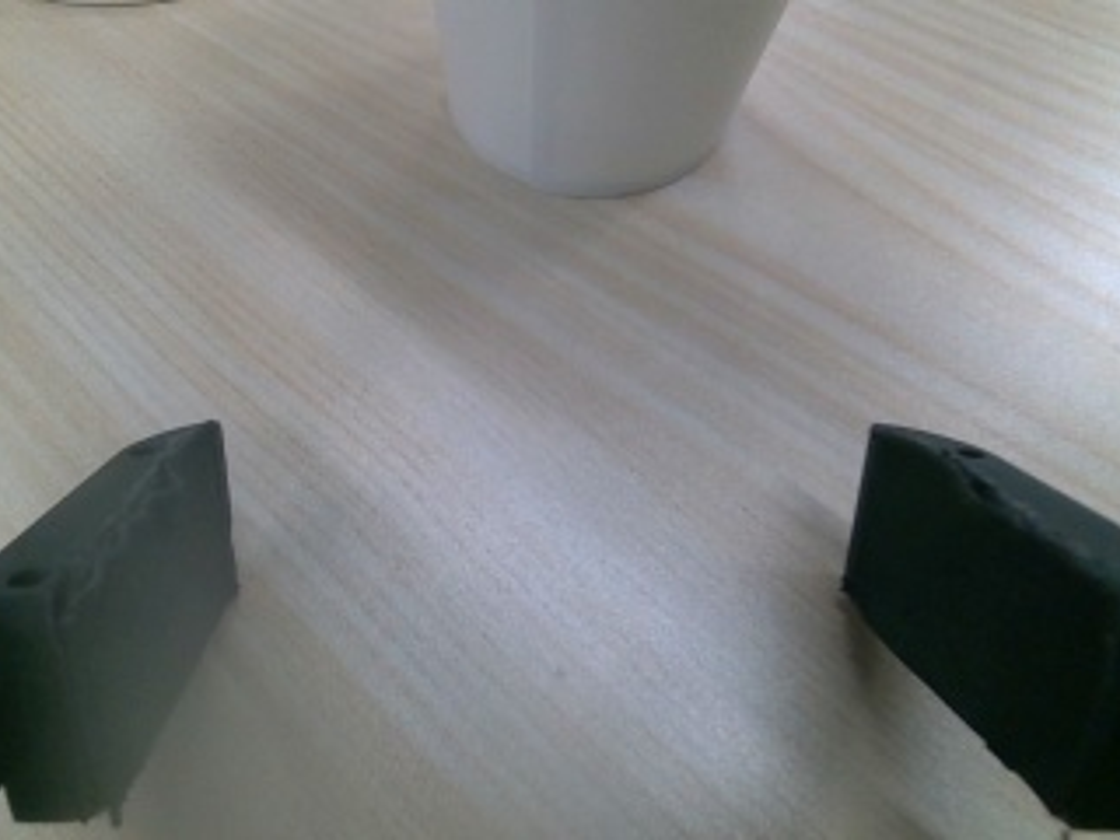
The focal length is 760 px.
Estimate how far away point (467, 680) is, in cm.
9.8
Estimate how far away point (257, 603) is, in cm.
10.3
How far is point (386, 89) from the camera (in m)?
0.15
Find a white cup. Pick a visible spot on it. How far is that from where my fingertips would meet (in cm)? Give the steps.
Where the fingertips would meet: pixel (531, 463), depth: about 11.2 cm
White cup: pixel (593, 82), depth: about 12.0 cm
Forward = object depth - fingertip depth = 12.0 - 11.2 = 0.8 cm
Right of the fingertips: about 1.1 cm
Down from the fingertips: about -6.0 cm
Total distance = sqrt(forward^2 + right^2 + down^2) = sqrt(0.8^2 + 1.1^2 + (-6.0)^2) = 6.2 cm
